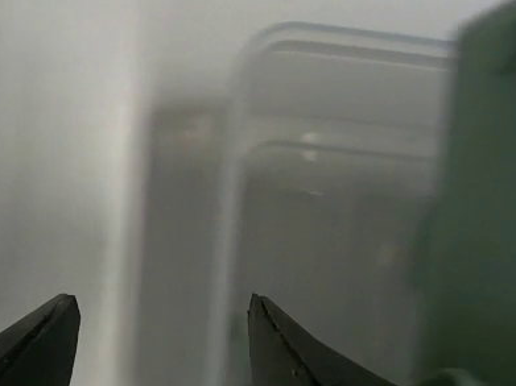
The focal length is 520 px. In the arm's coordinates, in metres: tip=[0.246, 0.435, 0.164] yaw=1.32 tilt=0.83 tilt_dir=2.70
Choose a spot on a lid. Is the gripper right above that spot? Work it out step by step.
Lid: at (329, 254)
Going straight down, the gripper lands at: (120, 257)
Offset right in the image ≈ 0.126 m
Offset up in the image ≈ 0.000 m
Image right, in the arm's axes = (cos(yaw), sin(yaw)) = (cos(1.32), sin(1.32)) = (0.248, 0.969)
Image up, in the arm's axes = (-sin(yaw), cos(yaw)) = (-0.969, 0.248)
Move = offset right × image right + offset up × image up = 0.126 × (0.248, 0.969) + 0.000 × (-0.969, 0.248) = (0.031, 0.122) m
Target = tip + move = (0.246, 0.435) + (0.031, 0.122) = (0.277, 0.557) m
Length of the move = √(0.031² + 0.122²) = 0.126 m
Lined up (within 0.02 m)? 0.126 ≥ 0.02, so no
